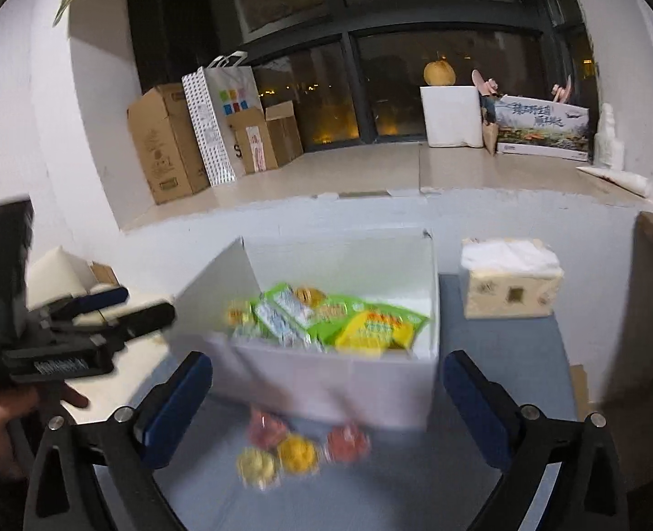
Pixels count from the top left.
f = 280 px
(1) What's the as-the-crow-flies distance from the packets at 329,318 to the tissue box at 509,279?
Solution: 234 millimeters
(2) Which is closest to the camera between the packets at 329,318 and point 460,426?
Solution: point 460,426
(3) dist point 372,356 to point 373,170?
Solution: 481 millimeters
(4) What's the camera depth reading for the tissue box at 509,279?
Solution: 285 millimeters
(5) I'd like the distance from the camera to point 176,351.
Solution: 274 millimeters
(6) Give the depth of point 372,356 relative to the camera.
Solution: 182 millimeters
